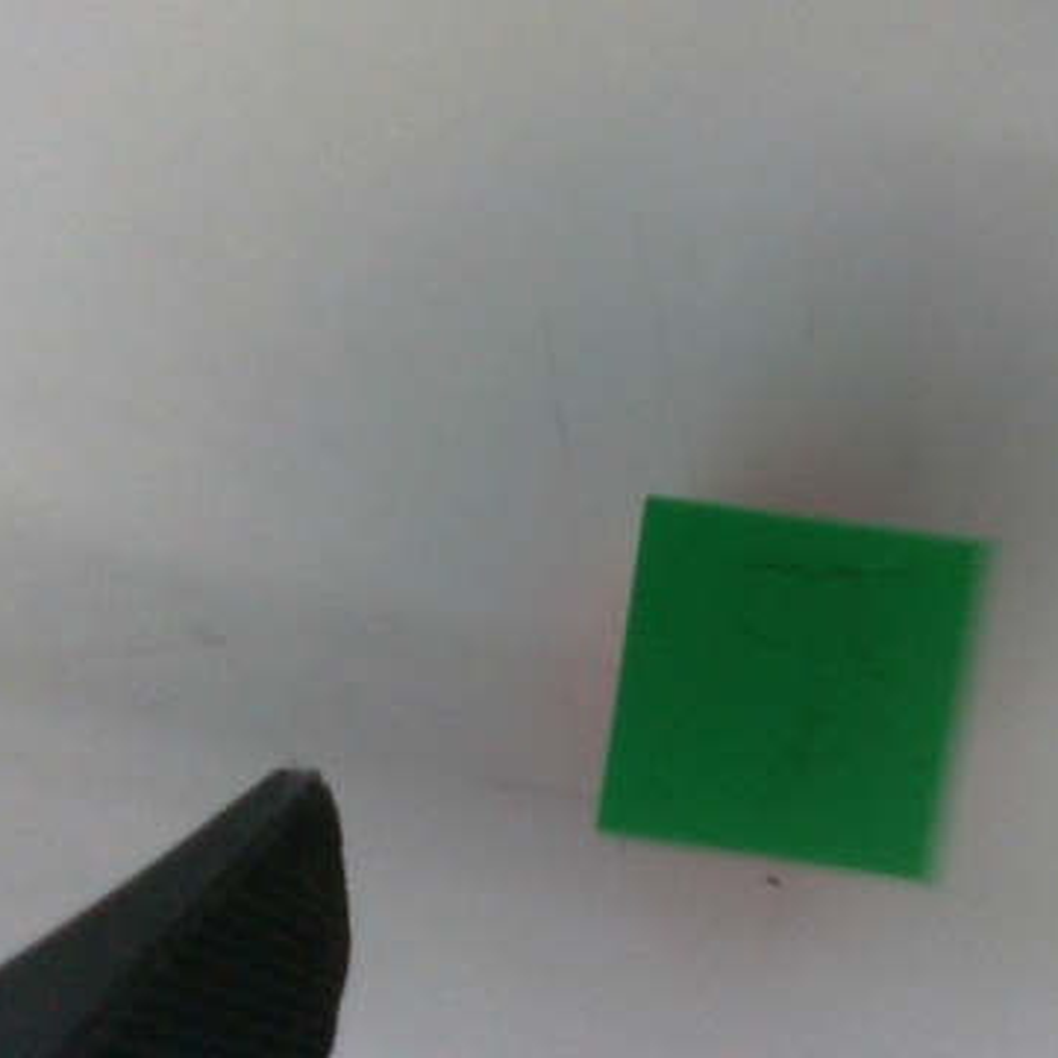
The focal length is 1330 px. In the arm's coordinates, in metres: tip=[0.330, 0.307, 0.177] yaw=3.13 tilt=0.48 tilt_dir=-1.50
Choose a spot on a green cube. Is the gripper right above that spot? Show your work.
Green cube: at (792, 683)
Spot straight below the gripper: (741, 811)
Error right in the picture ≈ 0.007 m
Error up in the picture ≈ 0.018 m
Picture right, in the arm's axes = (cos(yaw), sin(yaw)) = (cos(3.13), sin(3.13)) = (-1.000, 0.012)
Picture up, in the arm's axes = (-sin(yaw), cos(yaw)) = (-0.012, -1.000)
Move = error right × picture right + error up × picture up = 0.007 × (-1.000, 0.012) + 0.018 × (-0.012, -1.000) = (-0.007, -0.018) m
Target = tip + move = (0.330, 0.307) + (-0.007, -0.018) = (0.323, 0.289) m
Distance to move = √((-0.007)² + (-0.018)²) = 0.019 m
Lined up (within 0.02 m)? 0.019 < 0.02, so yes
